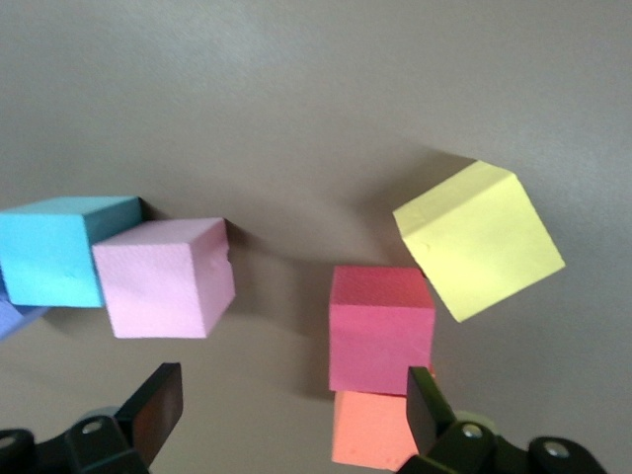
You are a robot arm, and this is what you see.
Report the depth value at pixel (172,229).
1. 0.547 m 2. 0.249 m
2.
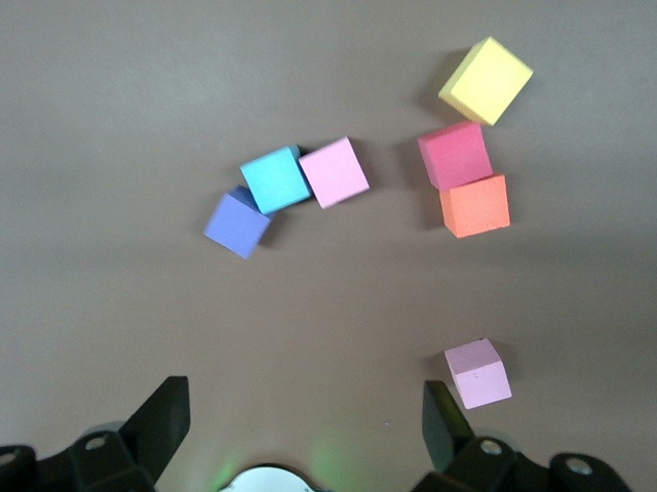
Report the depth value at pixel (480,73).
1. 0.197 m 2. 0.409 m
2.
